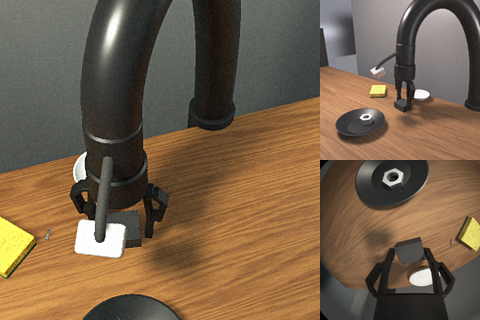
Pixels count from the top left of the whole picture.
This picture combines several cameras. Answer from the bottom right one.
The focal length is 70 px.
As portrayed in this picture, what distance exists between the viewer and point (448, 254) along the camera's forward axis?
0.595 feet

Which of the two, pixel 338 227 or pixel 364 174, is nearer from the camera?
pixel 364 174

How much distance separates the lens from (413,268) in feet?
0.719

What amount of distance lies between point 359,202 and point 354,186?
5.7 cm

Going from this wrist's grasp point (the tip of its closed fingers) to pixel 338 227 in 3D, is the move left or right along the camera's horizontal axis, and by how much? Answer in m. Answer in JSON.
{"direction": "left", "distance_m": 0.250}

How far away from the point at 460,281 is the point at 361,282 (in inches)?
27.79

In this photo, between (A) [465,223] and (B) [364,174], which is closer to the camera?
(B) [364,174]

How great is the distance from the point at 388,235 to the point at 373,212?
6.9cm

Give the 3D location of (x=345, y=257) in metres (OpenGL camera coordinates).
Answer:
(-0.250, -0.076, -0.251)

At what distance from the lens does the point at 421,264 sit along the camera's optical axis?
0.682 feet

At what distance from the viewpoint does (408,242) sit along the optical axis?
16.4cm

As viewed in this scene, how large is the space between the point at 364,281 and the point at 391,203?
1.298 feet

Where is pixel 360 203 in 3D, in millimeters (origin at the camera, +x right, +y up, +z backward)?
(-107, 94, -152)

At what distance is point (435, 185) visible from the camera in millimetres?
112

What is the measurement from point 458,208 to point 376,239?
23.3 cm

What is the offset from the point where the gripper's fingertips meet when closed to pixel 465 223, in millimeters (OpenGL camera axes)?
(147, 72, 47)

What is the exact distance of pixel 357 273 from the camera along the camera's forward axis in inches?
11.22

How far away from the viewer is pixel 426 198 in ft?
0.429

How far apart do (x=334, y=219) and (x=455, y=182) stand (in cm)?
39.5

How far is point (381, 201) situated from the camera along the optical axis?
130 mm

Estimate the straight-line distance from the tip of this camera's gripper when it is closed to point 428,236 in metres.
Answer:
0.060

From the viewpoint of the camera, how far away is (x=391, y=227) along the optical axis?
0.557 ft

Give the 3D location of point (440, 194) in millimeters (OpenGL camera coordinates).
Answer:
(90, 107, -119)
